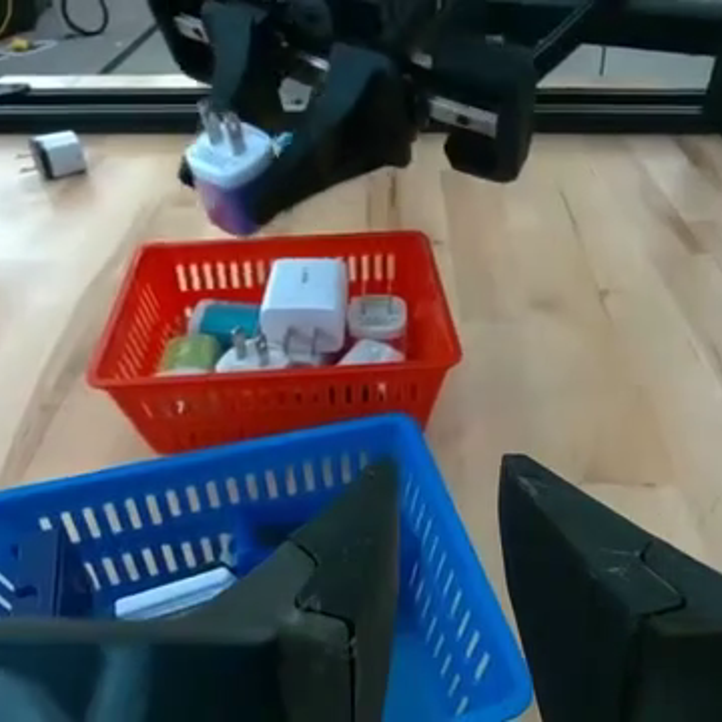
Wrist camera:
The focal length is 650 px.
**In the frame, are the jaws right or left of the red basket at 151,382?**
Right.

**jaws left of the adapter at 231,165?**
No.

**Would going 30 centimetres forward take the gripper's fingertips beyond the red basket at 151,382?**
Yes.

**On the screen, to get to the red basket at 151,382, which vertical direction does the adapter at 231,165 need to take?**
Down.

